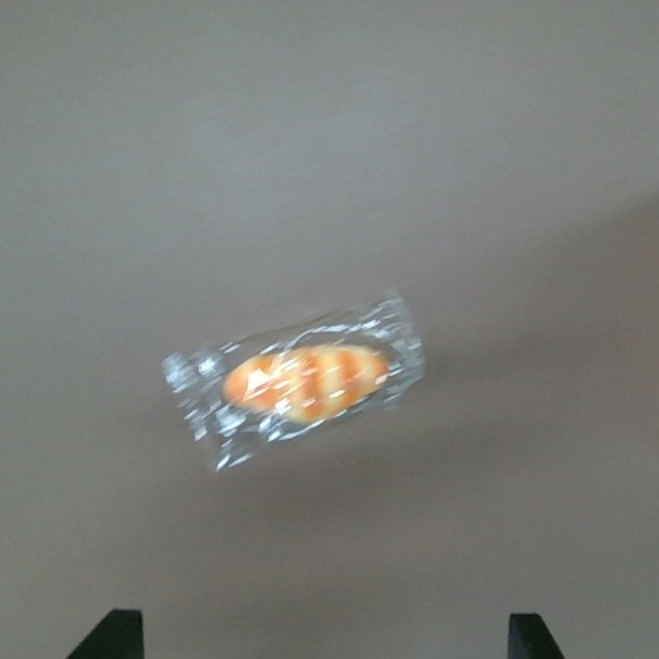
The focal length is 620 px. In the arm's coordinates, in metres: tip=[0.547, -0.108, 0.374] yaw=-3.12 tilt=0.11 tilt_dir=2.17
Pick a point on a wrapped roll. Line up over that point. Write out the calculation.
Wrapped roll: pixel (299, 381)
Going straight down, the gripper lands at: (323, 354)
Gap right in the picture ≈ -0.018 m
Gap up in the picture ≈ -0.018 m
Picture right, in the arm's axes = (cos(yaw), sin(yaw)) = (cos(-3.12), sin(-3.12)) = (-1.000, -0.022)
Picture up, in the arm's axes = (-sin(yaw), cos(yaw)) = (0.022, -1.000)
Move = gap right × picture right + gap up × picture up = -0.018 × (-1.000, -0.022) + (-0.018) × (0.022, -1.000) = (0.018, 0.018) m
Target = tip + move = (0.547, -0.108) + (0.018, 0.018) = (0.565, -0.090) m
Length of the move = √(0.018² + 0.018²) = 0.025 m
Lined up to begin with (within 0.02 m)? 0.025 ≥ 0.02, so no
